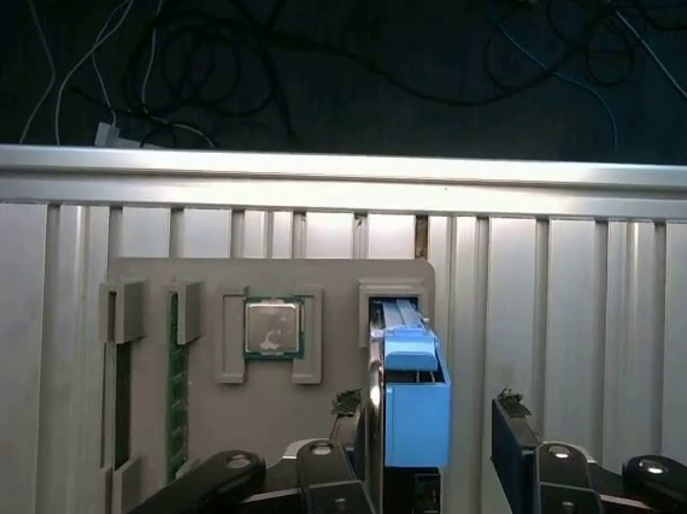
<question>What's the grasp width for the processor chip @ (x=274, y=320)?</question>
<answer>About 3.4 cm.</answer>
